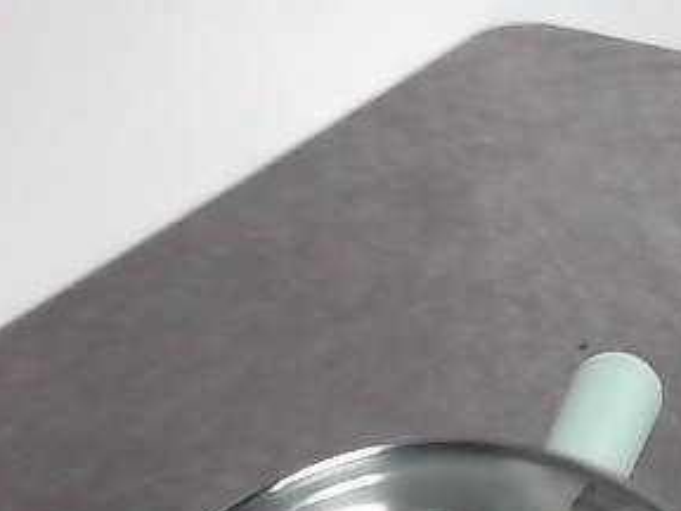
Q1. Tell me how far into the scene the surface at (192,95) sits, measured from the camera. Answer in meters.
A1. approx. 0.692 meters

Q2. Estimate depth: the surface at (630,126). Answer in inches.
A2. approx. 29.3 inches

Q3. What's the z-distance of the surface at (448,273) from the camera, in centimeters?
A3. approx. 62.2 centimeters

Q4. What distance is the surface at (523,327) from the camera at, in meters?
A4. approx. 0.570 meters

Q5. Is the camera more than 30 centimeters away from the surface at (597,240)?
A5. yes

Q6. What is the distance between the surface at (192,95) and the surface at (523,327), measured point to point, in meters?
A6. approx. 0.261 meters

